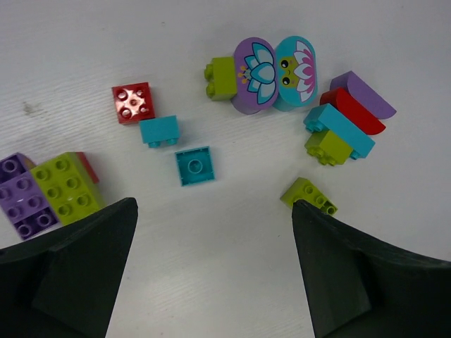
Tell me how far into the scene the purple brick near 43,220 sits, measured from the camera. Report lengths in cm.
It's roughly 21.3 centimeters from the lens.
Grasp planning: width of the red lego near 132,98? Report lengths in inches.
The red lego near 132,98: about 1.2 inches.
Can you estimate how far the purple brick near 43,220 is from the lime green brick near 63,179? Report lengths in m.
Looks like 0.035 meters.
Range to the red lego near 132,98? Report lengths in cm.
Maybe 23.5 centimeters.
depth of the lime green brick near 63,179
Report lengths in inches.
It's about 8.4 inches away.
